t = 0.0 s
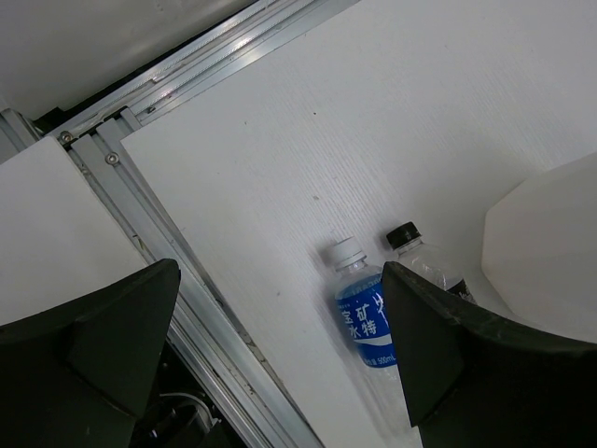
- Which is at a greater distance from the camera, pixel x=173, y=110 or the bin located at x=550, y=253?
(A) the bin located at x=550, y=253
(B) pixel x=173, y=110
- B
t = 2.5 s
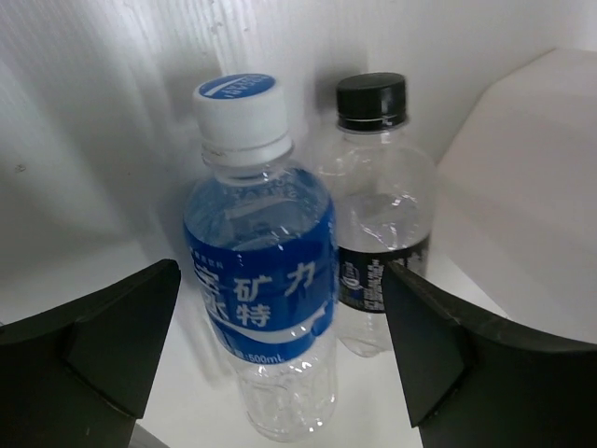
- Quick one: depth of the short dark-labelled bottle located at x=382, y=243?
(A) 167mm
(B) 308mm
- A
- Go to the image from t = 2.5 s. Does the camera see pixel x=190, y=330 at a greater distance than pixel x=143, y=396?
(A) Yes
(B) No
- A
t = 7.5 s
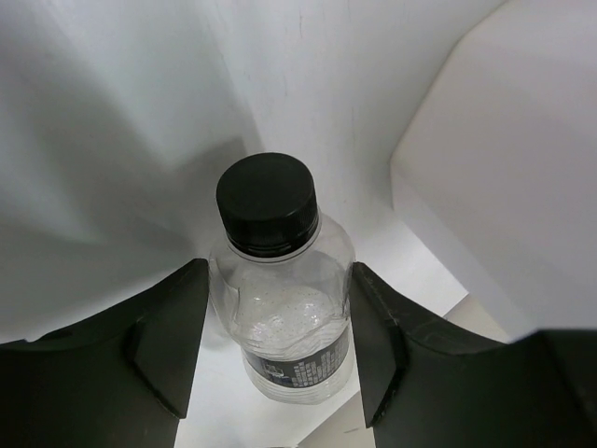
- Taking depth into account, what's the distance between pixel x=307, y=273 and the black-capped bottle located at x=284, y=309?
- 15mm
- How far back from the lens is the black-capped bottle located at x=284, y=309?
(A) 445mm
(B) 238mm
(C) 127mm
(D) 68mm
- C
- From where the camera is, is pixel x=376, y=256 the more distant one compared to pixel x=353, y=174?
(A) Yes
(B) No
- A
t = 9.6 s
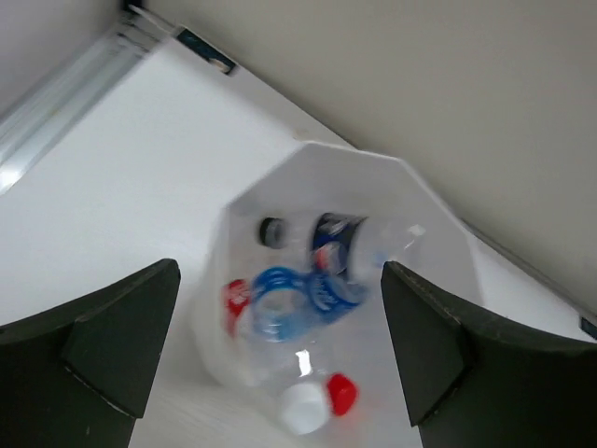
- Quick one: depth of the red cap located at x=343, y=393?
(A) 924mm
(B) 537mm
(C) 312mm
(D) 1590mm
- C
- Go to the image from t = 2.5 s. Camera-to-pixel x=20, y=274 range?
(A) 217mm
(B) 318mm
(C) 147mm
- C
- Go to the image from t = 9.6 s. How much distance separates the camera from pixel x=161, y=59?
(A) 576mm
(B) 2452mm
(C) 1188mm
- A
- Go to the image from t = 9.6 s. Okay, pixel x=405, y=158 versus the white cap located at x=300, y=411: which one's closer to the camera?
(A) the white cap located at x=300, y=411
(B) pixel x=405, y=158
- A
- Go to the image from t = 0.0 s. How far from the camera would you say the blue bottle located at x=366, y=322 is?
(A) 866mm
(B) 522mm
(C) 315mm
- C
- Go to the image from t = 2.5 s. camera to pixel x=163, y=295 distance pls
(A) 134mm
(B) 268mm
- A
